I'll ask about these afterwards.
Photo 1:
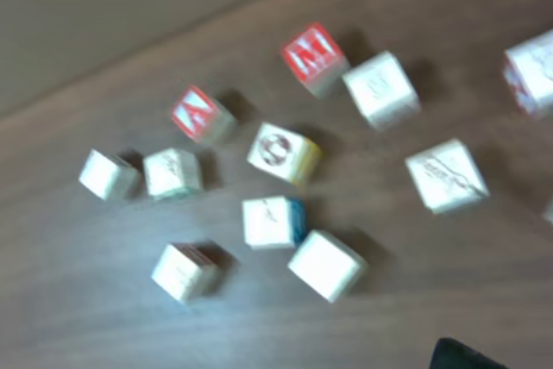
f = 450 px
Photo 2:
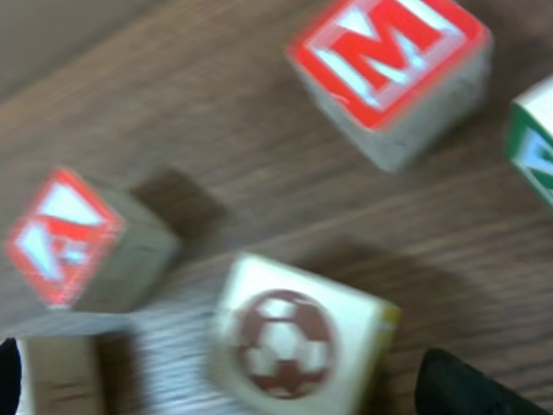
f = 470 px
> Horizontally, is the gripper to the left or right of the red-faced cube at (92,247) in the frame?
Right
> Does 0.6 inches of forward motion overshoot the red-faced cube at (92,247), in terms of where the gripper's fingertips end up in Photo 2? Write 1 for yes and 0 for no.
0
